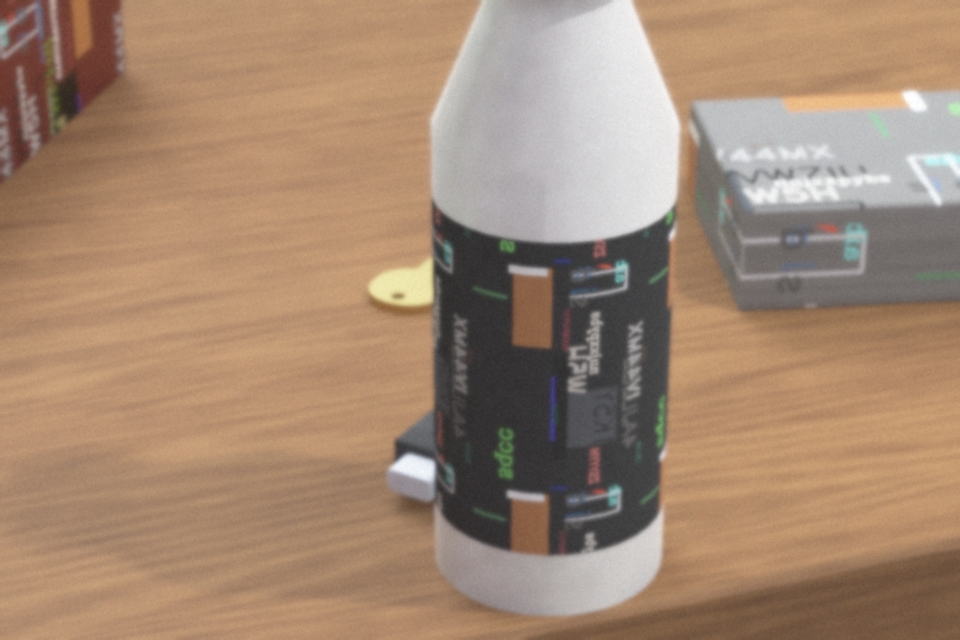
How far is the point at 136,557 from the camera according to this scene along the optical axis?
0.52 meters

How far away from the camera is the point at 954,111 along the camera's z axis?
2.174 ft

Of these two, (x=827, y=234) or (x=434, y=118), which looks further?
(x=827, y=234)

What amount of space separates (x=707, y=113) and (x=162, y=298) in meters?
0.16

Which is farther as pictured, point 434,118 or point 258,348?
point 258,348

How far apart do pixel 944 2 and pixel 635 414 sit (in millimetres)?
393

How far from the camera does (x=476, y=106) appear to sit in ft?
1.49

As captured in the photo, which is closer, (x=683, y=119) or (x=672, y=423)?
(x=672, y=423)

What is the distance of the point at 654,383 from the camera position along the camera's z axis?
48.2 centimetres

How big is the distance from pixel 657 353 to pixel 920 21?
0.37 metres

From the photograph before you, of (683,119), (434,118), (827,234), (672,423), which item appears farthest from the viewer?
(683,119)

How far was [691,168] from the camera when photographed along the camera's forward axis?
0.67 metres

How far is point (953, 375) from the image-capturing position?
0.59 meters

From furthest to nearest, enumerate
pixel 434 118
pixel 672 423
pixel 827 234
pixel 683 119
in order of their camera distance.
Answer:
pixel 683 119, pixel 827 234, pixel 672 423, pixel 434 118

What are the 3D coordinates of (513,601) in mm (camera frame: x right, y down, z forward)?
(7, 59, 495)

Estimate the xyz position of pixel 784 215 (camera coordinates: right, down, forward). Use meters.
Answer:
(0.078, -0.027, 0.606)

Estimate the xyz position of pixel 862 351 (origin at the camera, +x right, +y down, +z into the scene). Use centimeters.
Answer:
(9.7, 0.8, 59.9)

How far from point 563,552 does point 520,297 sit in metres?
0.06

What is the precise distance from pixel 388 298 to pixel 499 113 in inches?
6.82

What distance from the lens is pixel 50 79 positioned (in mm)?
712

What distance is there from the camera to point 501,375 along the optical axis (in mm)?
471

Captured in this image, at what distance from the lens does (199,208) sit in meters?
0.68

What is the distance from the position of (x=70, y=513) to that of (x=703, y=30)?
1.146ft
